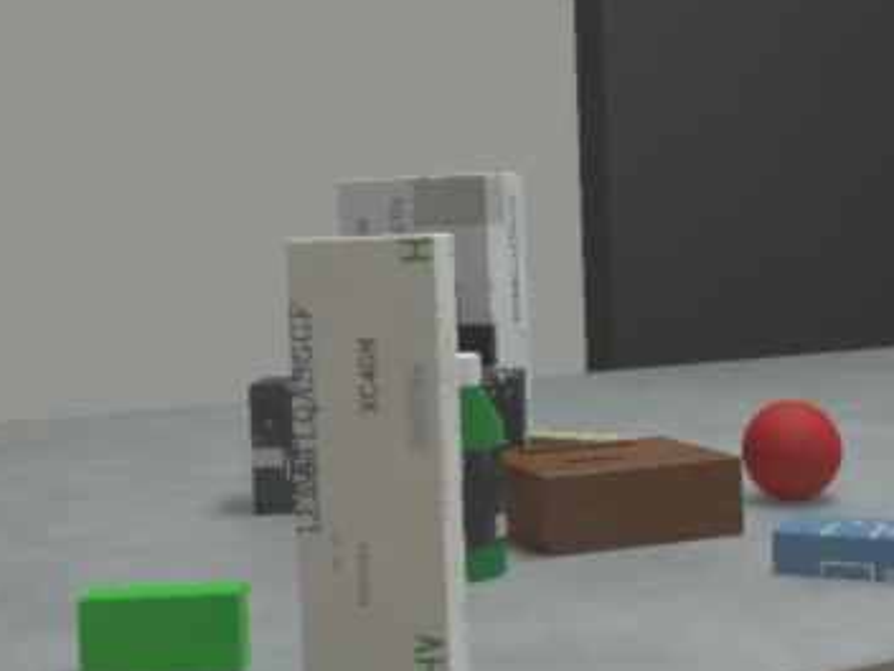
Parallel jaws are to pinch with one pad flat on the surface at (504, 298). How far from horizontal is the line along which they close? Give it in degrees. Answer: 0
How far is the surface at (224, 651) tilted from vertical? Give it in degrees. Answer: 0
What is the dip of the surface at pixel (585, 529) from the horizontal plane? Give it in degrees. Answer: 90
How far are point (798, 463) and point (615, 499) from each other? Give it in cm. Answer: 13.7
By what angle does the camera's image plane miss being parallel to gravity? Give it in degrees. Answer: 4
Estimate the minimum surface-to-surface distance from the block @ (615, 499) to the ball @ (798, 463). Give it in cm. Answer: 4.2
